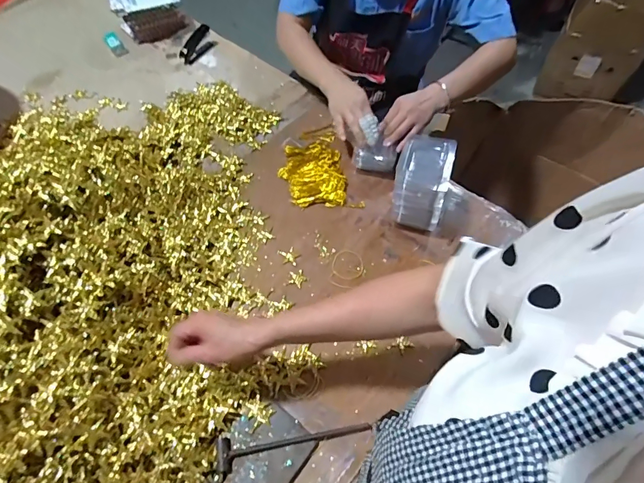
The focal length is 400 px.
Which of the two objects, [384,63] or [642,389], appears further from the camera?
[384,63]

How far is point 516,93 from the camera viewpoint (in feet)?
7.243

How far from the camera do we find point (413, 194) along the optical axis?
63.6 centimetres

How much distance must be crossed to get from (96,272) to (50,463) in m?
0.231

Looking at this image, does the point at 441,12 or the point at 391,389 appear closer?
the point at 391,389

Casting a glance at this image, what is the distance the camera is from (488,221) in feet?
2.431

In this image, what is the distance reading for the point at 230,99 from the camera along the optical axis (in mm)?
871

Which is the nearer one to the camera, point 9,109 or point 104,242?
point 104,242

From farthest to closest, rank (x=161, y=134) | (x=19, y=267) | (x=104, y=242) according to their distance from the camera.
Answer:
1. (x=161, y=134)
2. (x=104, y=242)
3. (x=19, y=267)

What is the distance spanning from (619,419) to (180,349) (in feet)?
1.431

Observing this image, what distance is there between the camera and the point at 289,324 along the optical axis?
450mm

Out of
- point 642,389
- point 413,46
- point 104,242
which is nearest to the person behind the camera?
point 642,389

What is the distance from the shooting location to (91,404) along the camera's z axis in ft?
1.527

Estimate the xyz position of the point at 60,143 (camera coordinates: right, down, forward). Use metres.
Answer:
(-0.489, -0.184, 0.743)

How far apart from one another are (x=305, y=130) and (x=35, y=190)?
0.491 m

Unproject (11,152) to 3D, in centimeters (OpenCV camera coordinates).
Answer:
(-58.1, -16.6, 74.6)

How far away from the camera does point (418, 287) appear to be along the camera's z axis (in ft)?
1.411

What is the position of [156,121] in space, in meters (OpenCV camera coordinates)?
(-0.342, -0.248, 0.824)

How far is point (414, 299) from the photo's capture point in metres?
0.430

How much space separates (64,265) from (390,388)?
18.96 inches

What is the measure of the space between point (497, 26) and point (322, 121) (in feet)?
1.298

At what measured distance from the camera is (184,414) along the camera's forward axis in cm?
52.7

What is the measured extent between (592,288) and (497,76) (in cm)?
69.2
